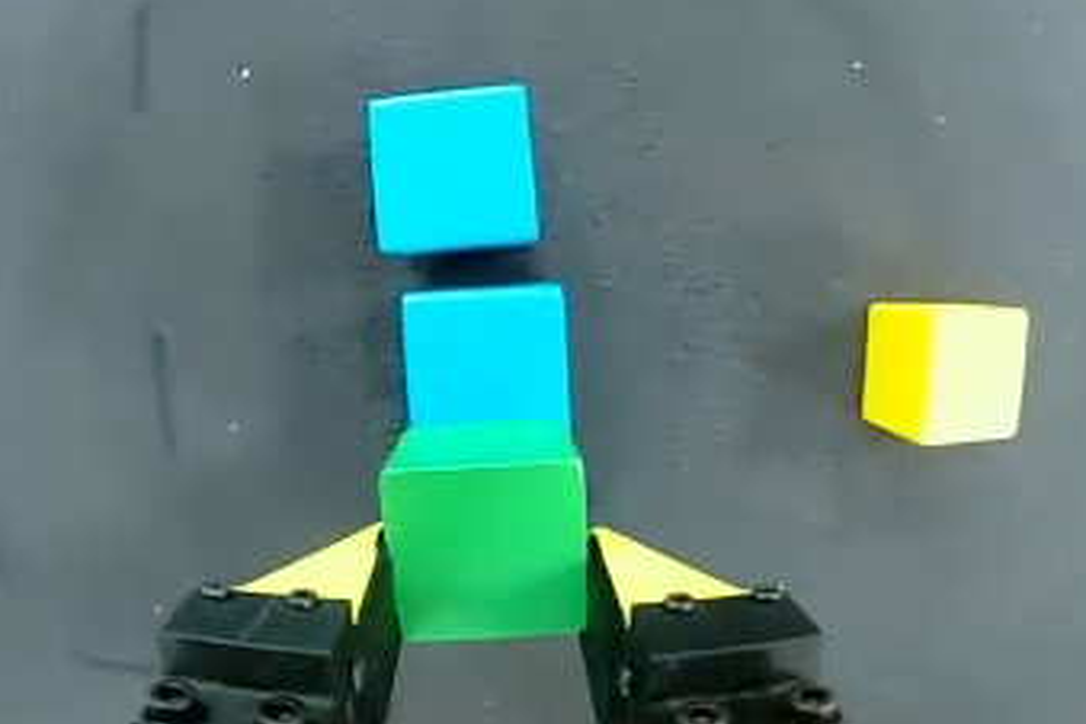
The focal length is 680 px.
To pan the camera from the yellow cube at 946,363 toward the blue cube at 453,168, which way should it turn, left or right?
Left

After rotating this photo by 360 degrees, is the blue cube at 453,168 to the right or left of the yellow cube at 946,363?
Left

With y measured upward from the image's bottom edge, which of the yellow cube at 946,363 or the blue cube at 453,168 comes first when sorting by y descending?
The blue cube

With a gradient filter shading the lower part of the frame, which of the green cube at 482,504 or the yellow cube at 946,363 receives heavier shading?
The green cube

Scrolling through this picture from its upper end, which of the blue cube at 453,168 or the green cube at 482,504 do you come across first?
The blue cube

